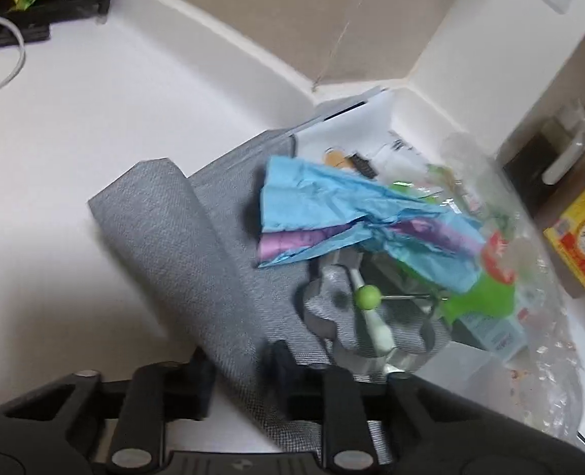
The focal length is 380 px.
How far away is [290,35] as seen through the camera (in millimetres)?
275

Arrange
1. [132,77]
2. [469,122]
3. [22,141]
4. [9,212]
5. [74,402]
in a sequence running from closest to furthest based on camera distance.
[74,402] → [9,212] → [22,141] → [132,77] → [469,122]

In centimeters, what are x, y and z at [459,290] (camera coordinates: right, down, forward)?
(9.6, 2.9, 19.9)

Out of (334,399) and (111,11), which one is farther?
(111,11)

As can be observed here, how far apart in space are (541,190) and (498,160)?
0.262ft

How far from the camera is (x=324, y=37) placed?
0.26 metres

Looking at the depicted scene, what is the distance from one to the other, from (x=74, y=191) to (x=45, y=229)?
0.03 m

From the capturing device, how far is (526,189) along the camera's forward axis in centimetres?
44.2

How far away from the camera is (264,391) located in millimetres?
143

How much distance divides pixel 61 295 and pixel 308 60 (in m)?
0.24

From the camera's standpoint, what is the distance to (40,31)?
0.28 meters

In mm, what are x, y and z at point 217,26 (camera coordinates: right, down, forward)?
(-63, -195, 304)

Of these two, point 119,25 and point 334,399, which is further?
point 119,25

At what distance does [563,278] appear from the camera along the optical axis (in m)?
0.44

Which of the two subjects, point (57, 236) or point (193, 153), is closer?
point (57, 236)

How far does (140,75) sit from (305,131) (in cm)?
17.0

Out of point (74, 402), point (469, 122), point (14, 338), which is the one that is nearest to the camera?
point (74, 402)

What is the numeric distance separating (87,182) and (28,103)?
106 millimetres

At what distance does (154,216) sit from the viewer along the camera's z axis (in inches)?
6.08

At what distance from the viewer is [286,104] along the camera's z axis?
29.4 cm

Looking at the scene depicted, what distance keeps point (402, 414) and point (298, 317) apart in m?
0.11

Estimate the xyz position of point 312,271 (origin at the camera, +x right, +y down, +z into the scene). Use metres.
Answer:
(0.011, 0.018, 0.205)

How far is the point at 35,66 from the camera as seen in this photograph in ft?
0.84
